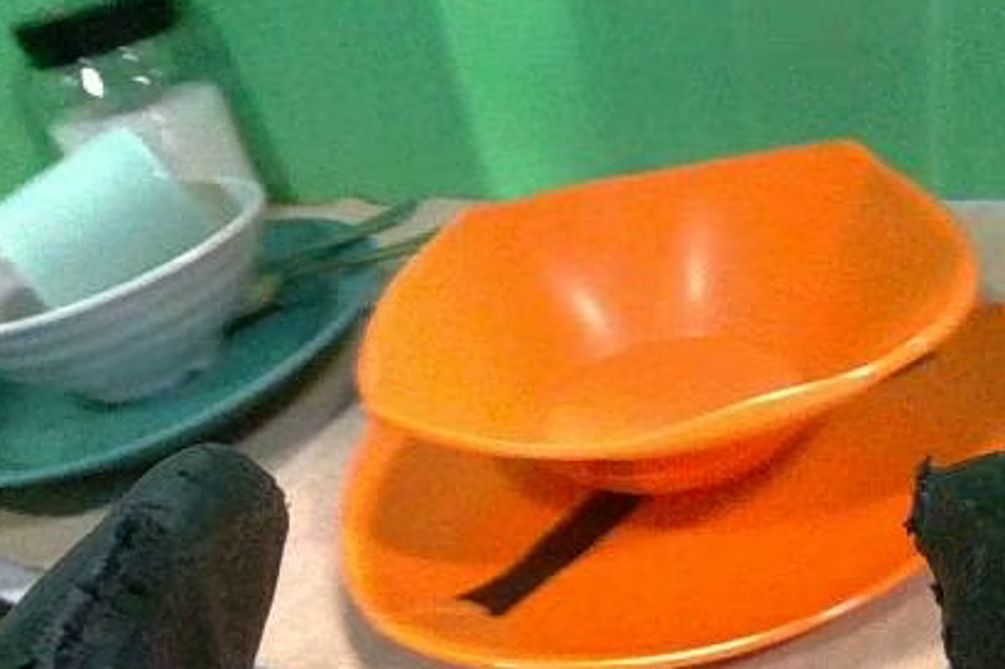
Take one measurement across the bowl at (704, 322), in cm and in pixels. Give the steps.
Actual span ≈ 16.8 cm
Edges: (358, 384), (974, 275)
Apparent span = √((974 − 358)² + (384 − 275)²) = 626 px
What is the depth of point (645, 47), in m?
0.467
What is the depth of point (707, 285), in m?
0.363
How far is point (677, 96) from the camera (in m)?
0.472
